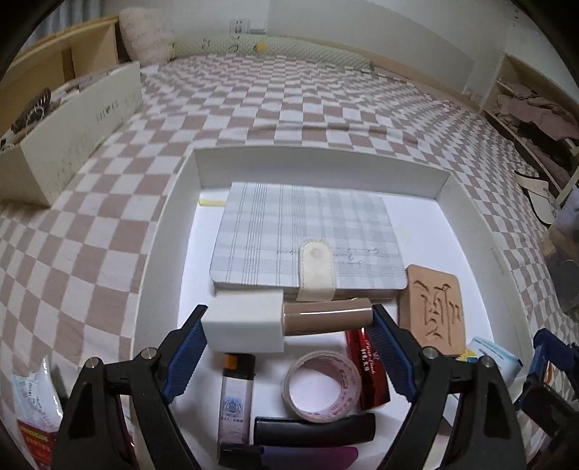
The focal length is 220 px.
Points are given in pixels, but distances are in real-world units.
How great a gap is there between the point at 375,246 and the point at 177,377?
16.1 cm

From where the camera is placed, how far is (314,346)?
143 millimetres

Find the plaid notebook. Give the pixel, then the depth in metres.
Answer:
(307, 235), 0.170 metres

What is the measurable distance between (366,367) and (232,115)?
1.268ft

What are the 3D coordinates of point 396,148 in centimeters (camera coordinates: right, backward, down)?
(18.9, -32.4, -17.1)

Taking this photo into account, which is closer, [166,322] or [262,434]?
[262,434]

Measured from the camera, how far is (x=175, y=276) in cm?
15.1

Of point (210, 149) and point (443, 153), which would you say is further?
point (443, 153)

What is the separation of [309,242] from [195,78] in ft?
1.995

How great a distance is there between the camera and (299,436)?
0.316 ft

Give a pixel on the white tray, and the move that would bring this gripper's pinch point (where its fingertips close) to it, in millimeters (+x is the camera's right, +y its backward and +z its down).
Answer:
(159, 253), offset (-84, 1, -31)

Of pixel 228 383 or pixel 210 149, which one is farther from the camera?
pixel 210 149

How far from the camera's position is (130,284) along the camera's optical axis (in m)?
0.148

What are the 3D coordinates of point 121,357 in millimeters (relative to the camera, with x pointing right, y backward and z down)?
(-121, -113, 80)

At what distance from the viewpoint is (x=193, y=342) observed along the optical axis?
8.7 cm

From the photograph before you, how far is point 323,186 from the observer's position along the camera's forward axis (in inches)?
9.03

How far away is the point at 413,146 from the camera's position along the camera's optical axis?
341mm

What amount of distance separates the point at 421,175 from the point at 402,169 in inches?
1.28

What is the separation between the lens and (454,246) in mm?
215
